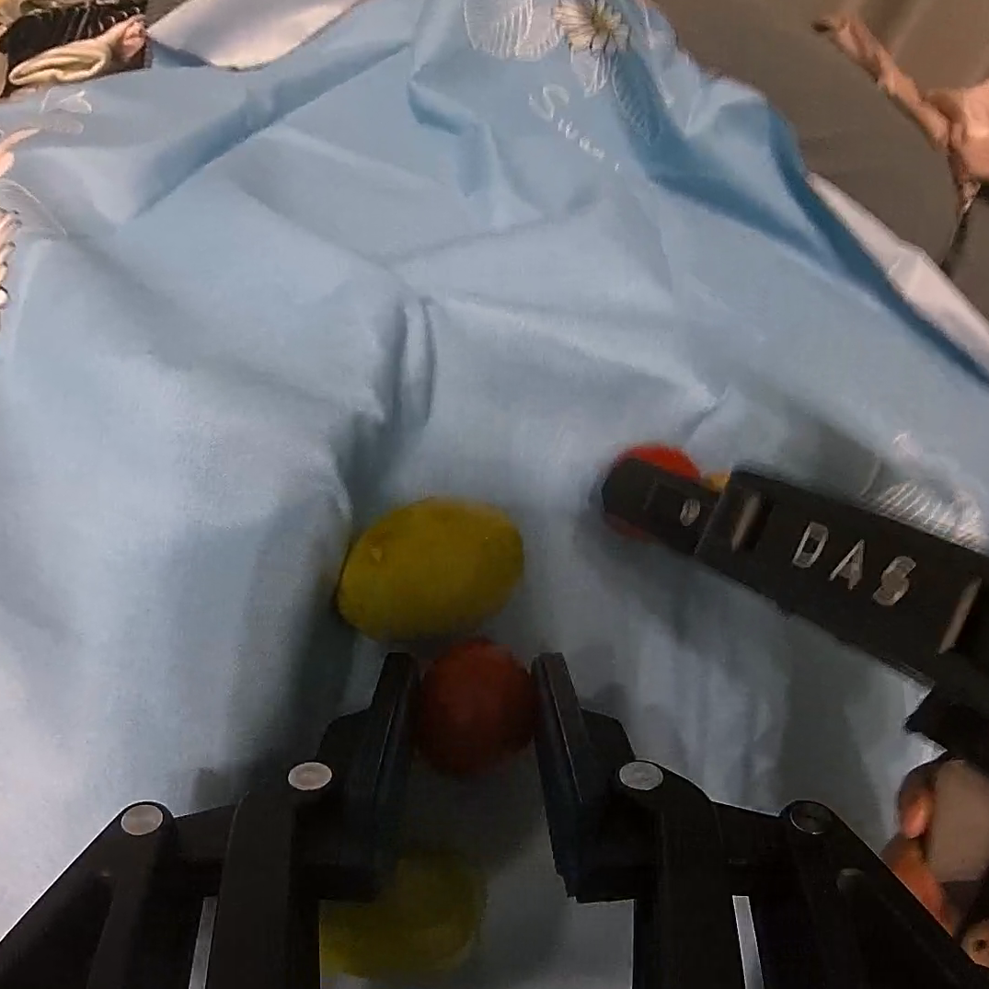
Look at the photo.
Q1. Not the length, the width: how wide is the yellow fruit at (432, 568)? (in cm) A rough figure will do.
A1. I'd estimate 3 cm.

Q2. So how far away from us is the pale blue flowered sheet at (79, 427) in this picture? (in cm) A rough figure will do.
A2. Looks like 13 cm.

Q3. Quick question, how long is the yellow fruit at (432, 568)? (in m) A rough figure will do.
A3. around 0.04 m

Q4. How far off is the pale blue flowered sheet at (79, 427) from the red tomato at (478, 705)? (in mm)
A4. Around 127 mm.

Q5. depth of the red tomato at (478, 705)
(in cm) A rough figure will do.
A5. I'd estimate 11 cm.

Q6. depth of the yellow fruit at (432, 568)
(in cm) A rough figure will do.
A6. The depth is 12 cm.

